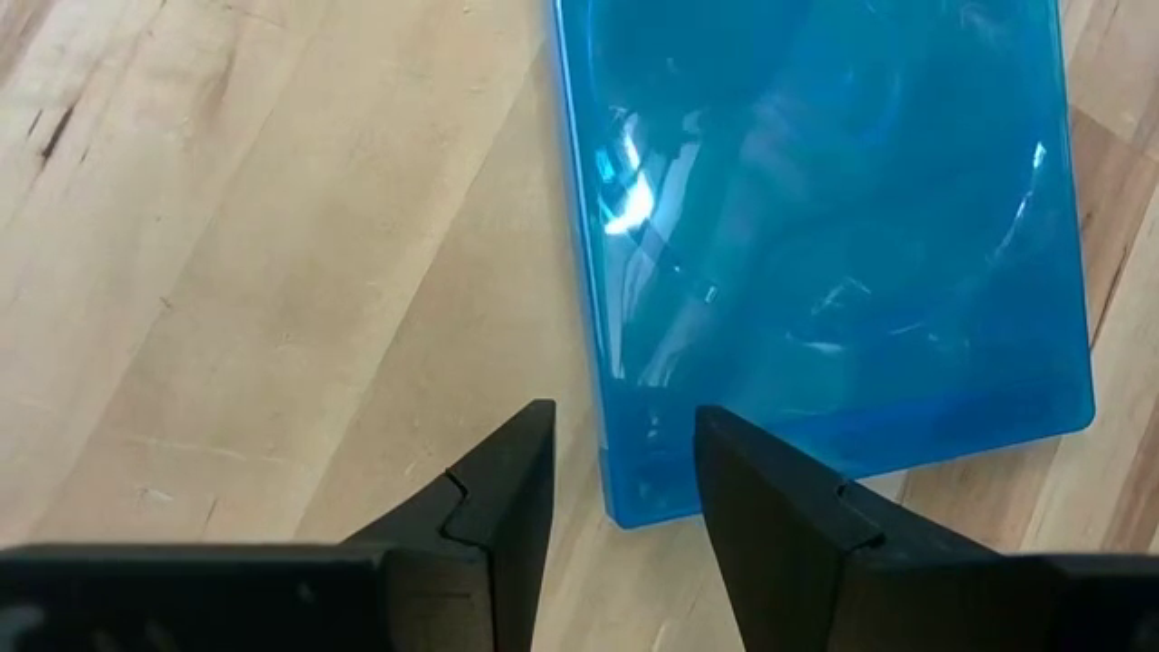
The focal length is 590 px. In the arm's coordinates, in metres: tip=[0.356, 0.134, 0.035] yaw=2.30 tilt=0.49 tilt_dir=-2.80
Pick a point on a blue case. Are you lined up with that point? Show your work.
Blue case: at (819, 154)
Going straight down, the gripper lands at: (606, 426)
Gap right in the image ≈ 0.053 m
Gap up in the image ≈ 0.065 m
Image right, in the arm's axes = (cos(yaw), sin(yaw)) = (cos(2.30), sin(2.30)) = (-0.666, 0.746)
Image up, in the arm's axes = (-sin(yaw), cos(yaw)) = (-0.746, -0.666)
Move = gap right × image right + gap up × image up = 0.053 × (-0.666, 0.746) + 0.065 × (-0.746, -0.666) = (-0.084, -0.004) m
New position = tip + move = (0.356, 0.134) + (-0.084, -0.004) = (0.272, 0.130) m
Length of the move = √((-0.084)² + (-0.004)²) = 0.084 m
Lined up (within 0.02 m)? 0.084 ≥ 0.02, so no
